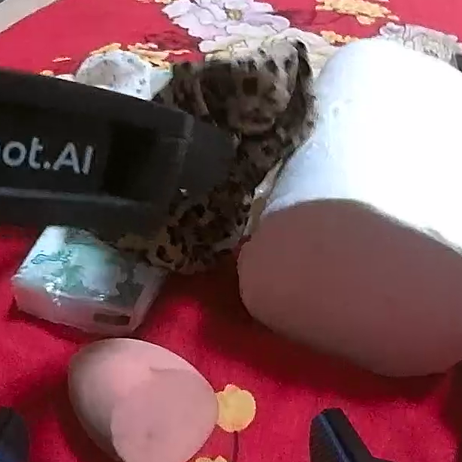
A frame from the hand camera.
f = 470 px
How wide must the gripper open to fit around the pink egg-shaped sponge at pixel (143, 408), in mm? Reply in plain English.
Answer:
In reality, the pink egg-shaped sponge at pixel (143, 408) is 53 mm wide.
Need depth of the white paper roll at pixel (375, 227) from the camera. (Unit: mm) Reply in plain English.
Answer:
The range from the camera to the white paper roll at pixel (375, 227) is 122 mm.
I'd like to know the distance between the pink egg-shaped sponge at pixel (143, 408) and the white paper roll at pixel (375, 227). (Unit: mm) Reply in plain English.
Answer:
The white paper roll at pixel (375, 227) lies at a distance from the pink egg-shaped sponge at pixel (143, 408) of about 86 mm.
